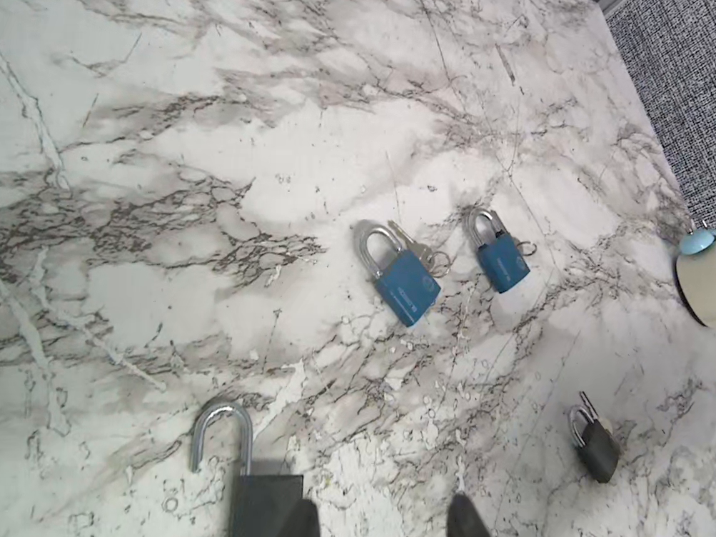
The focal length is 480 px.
> If two balls were rolled at equal speed straight from the camera, one to the small grey padlock at pixel 267,496 and one to the small black padlock at pixel 595,445, which object would be hit first, the small black padlock at pixel 595,445 or the small grey padlock at pixel 267,496?
the small grey padlock
> Which way, left or right in the image, would the blue padlock at pixel 405,282 be shoved if the small black padlock at pixel 595,445 were pushed straight into it?
left
> To drag the small black padlock at pixel 595,445 toward the middle of the image, which side of it do you hold, right or left?
left
> If the small grey padlock at pixel 267,496 is dragged toward the blue padlock at pixel 405,282, which side of the small grey padlock at pixel 267,496 trails, left or right?
left
> Moving straight at a fixed speed, which of the small grey padlock at pixel 267,496 or the small black padlock at pixel 595,445 would take the camera fewer seconds to touch?
the small grey padlock
